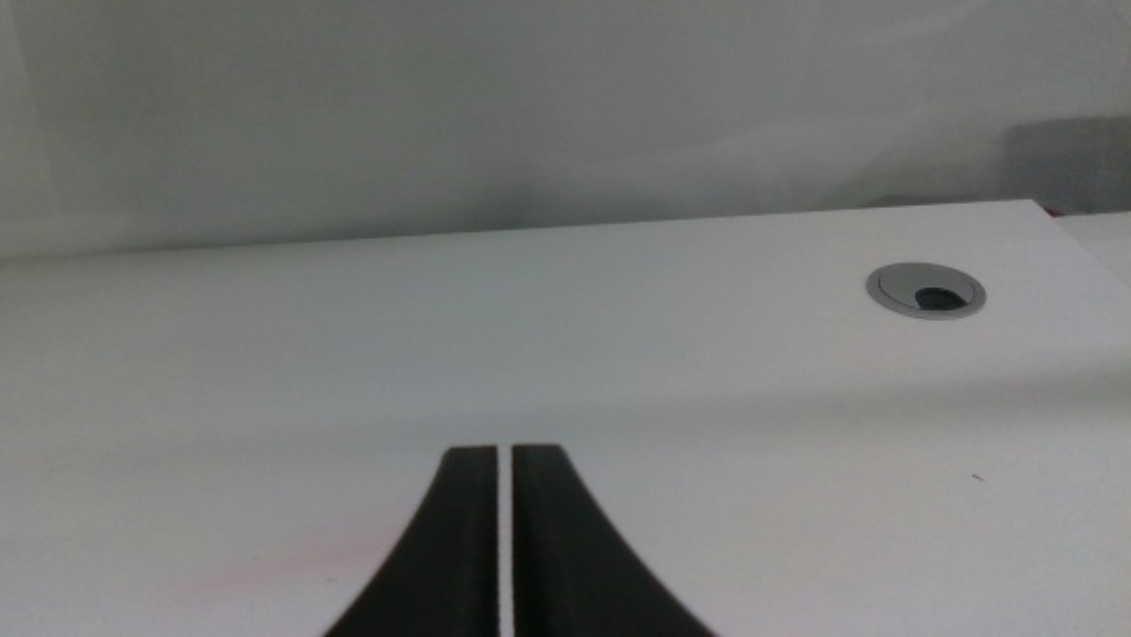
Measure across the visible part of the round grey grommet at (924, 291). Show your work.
Actual size ≈ 5.7 cm
Edge pixels: (869, 291), (984, 291)
Apparent size = 984 - 869 = 115 px
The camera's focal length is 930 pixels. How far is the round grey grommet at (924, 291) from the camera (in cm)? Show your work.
Distance from the camera = focal length × actual size / apparent size = 930 × 5.7 / 115 = 46.1 cm
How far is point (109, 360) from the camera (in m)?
0.488
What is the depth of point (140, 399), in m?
0.453
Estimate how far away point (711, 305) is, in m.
0.485
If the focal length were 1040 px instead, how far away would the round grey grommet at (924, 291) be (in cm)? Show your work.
Distance from the camera = focal length × actual size / apparent size = 1040 × 5.7 / 115 = 51.5 cm
